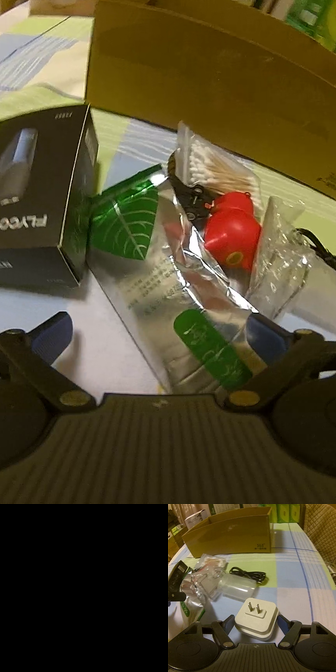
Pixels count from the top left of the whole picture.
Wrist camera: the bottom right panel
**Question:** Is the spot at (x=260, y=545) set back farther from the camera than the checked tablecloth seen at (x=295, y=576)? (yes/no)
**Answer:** yes

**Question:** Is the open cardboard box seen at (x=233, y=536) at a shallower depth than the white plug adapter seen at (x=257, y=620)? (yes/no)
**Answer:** no

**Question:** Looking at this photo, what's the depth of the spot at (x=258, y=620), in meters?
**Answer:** 0.120 m

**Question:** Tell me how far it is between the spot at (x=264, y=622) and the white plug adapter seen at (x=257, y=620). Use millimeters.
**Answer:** 9 mm

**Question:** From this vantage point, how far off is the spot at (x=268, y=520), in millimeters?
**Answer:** 204 mm

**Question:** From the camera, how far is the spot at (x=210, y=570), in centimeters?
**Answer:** 21.5 cm

